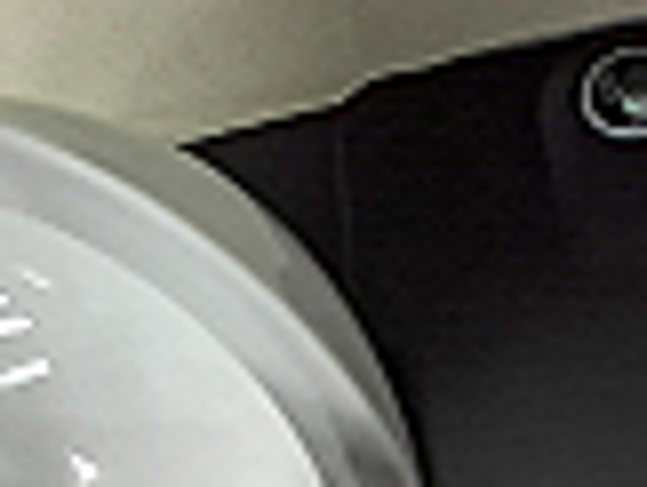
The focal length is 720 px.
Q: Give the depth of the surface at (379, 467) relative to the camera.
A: About 16.5 cm from the camera.
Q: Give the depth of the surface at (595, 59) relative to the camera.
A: About 43.4 cm from the camera.
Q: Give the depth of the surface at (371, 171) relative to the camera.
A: About 46.2 cm from the camera.
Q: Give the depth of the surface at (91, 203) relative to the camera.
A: About 14.9 cm from the camera.
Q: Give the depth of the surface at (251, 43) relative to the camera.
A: About 76.8 cm from the camera.
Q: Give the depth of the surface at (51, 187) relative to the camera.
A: About 14.9 cm from the camera.
